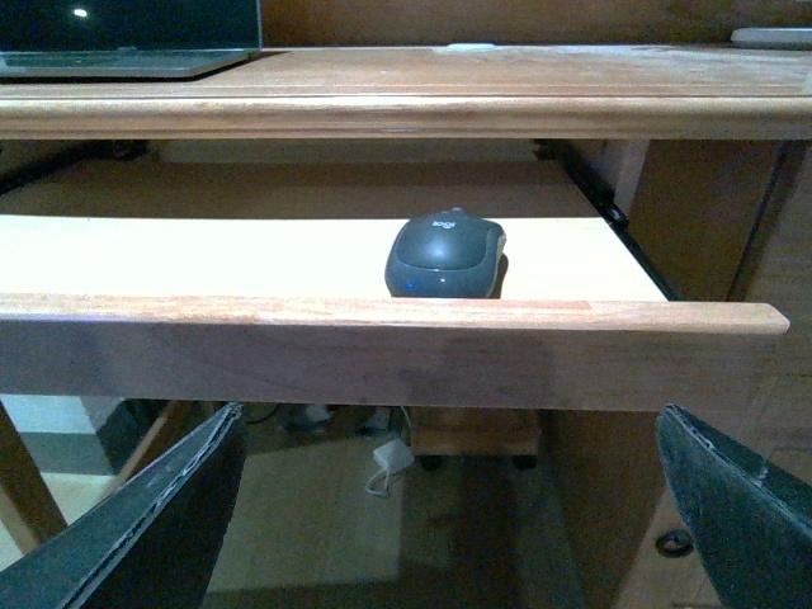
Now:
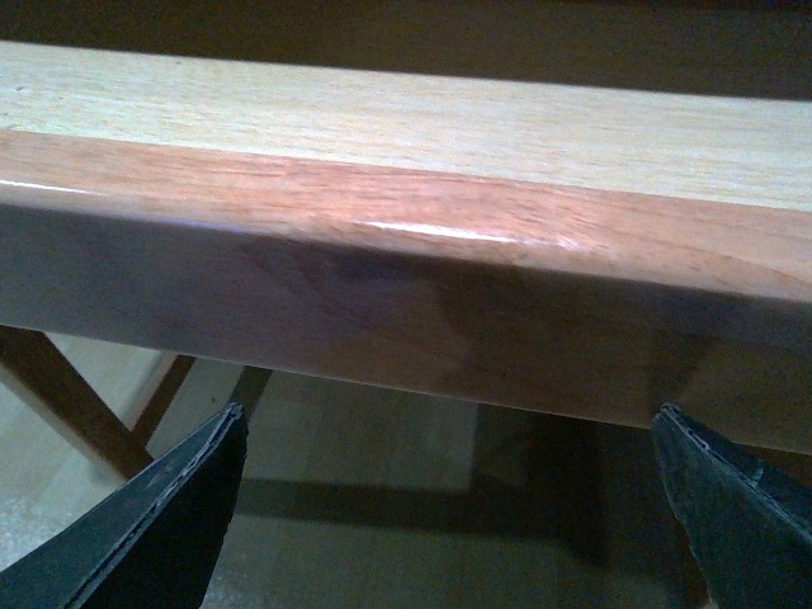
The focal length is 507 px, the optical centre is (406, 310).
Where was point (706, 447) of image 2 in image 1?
on the gripper
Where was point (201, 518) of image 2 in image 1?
on the gripper
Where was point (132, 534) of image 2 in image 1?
on the gripper
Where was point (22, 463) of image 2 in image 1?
out of view
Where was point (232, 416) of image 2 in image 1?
on the gripper
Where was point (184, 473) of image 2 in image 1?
on the gripper
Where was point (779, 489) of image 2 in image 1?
on the gripper
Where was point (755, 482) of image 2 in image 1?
on the gripper
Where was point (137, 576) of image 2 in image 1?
on the gripper
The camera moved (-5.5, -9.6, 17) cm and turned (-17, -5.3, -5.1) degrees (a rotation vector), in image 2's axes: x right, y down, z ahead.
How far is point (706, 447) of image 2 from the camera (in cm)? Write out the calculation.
In image 1: it moves with the camera, so can't triangulate
Depth by eye: about 8.5 cm
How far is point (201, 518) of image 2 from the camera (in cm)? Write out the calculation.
In image 1: it moves with the camera, so can't triangulate
Depth by eye: about 8.2 cm
